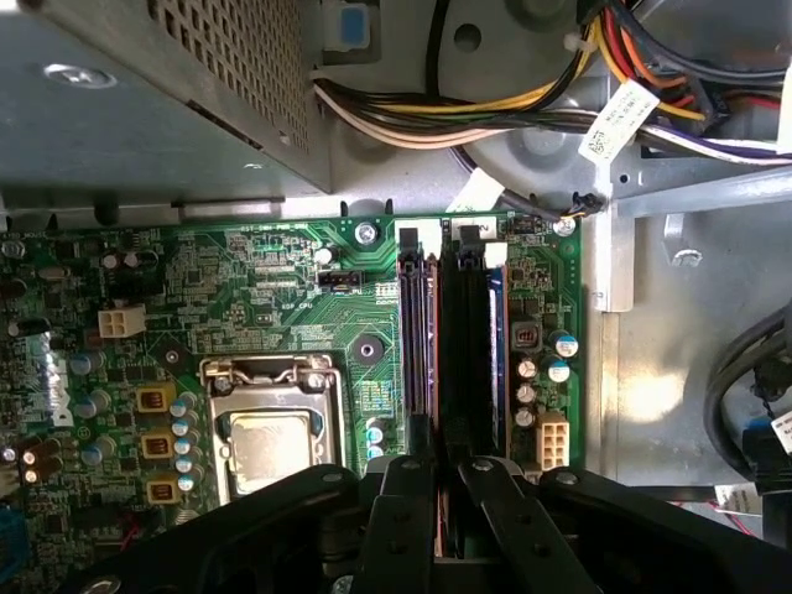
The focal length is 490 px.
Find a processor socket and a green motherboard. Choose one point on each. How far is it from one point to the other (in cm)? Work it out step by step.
Processor socket: at (274, 405), depth ≈ 18.4 cm
Green motherboard: at (136, 327), depth ≈ 18.0 cm
Offset across the image ≈ 5.8 cm
Depth offset = 18.4 - 18.0 = 0.4 cm
Total distance = √(offset across the image² + depth offset²) = √(5.8² + 0.4²) = 5.8 cm
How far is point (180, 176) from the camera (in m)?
0.123
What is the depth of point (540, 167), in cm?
18.6
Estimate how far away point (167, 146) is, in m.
0.087
